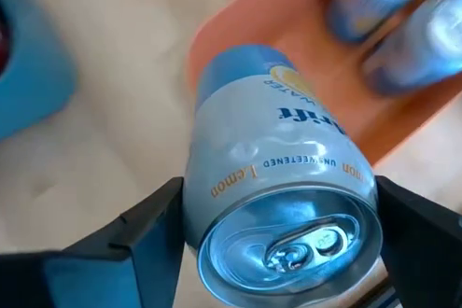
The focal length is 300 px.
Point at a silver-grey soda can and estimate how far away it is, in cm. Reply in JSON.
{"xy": [278, 165], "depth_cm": 8.2}
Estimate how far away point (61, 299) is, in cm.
4.3
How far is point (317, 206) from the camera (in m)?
0.09
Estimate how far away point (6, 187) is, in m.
0.33
